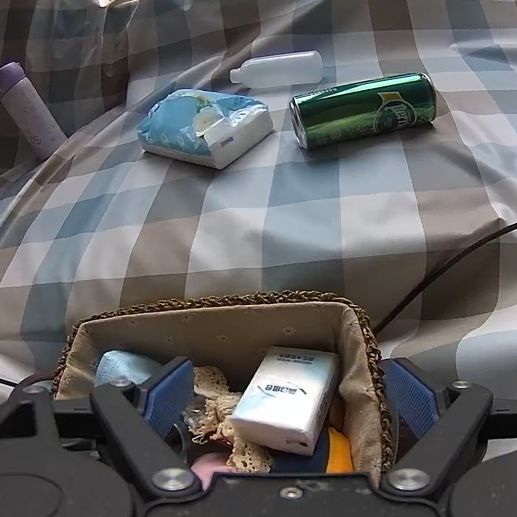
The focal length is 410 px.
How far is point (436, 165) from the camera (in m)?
0.335
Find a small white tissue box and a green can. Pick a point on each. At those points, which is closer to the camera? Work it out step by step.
Small white tissue box: pixel (281, 410), depth ~ 23.4 cm
Green can: pixel (350, 111), depth ~ 35.9 cm
Compare the depths: 23.4 < 35.9
Closer to the camera: small white tissue box
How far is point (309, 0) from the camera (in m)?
0.535
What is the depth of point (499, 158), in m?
0.326
